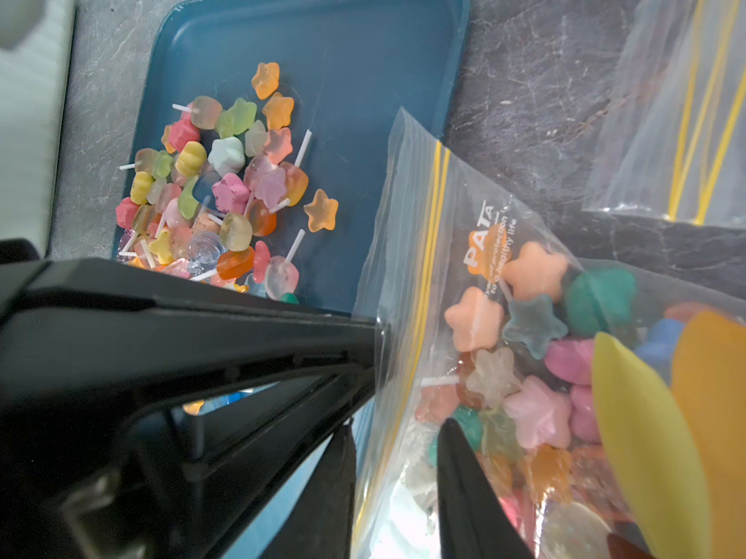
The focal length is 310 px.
Along the gripper's forward direction, how far do the fingertips have left to the blue tray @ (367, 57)? A rough figure will do.
14 centimeters from the fingertips.

How far vertically does the blue tray sit from the gripper's forward line, in the gripper's own frame? A rough figure will do.
11 centimeters up.

Left or right: where is the blue tray relative to the jaws?
Pretty sure it's left.

